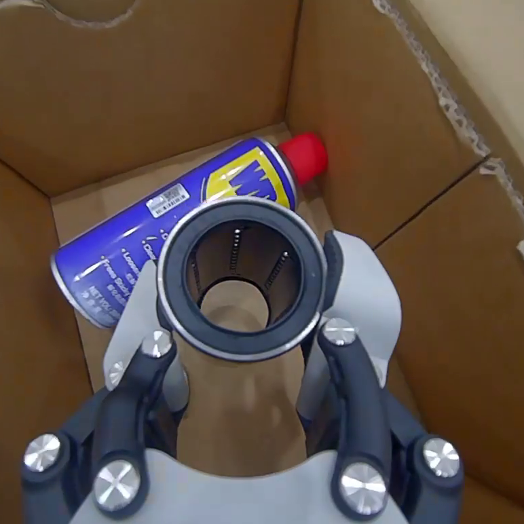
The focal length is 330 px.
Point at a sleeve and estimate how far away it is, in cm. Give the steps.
Pixel: (177, 285)
Opposite edges: (157, 279), (326, 279)
Apparent size = 326 - 157 = 169 px
Real size ~ 5.1 cm
Depth = focal length * real size / apparent size = 330 * 5.1 / 169 = 10.0 cm
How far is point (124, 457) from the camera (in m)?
0.061
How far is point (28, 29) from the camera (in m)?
0.151
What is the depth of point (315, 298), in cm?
9.7
